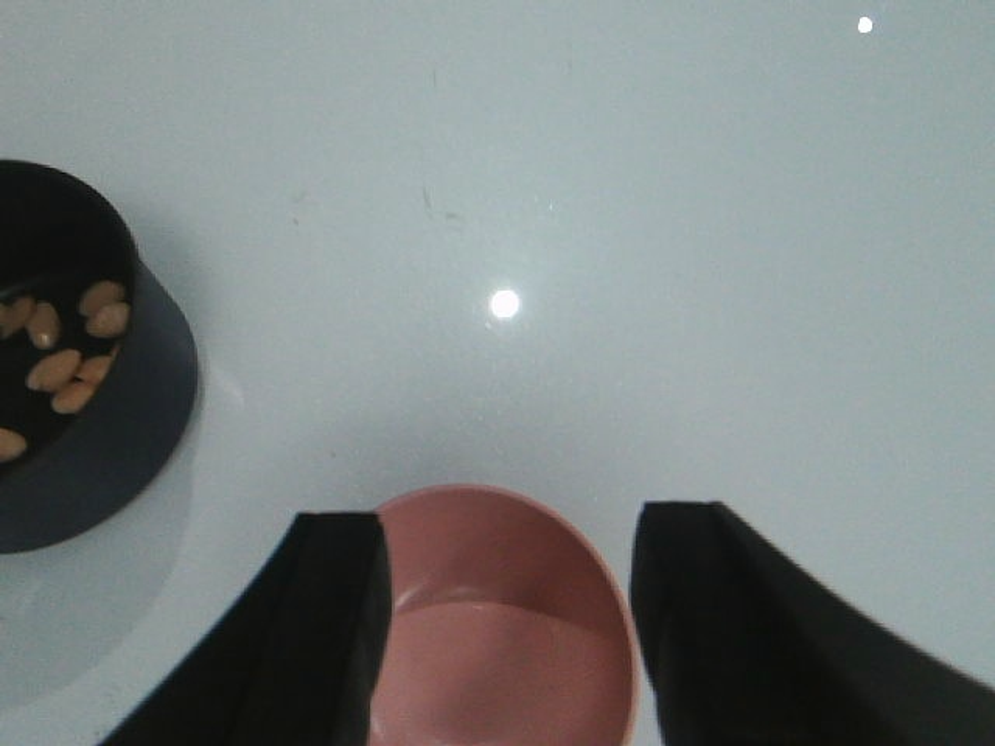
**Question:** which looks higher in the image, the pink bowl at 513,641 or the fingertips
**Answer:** the fingertips

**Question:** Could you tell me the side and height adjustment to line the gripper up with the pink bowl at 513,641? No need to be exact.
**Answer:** 0.00 m to the right; 0.15 m down

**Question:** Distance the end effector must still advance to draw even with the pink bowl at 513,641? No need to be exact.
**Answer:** 0.16 m

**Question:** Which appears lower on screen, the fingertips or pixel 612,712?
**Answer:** pixel 612,712

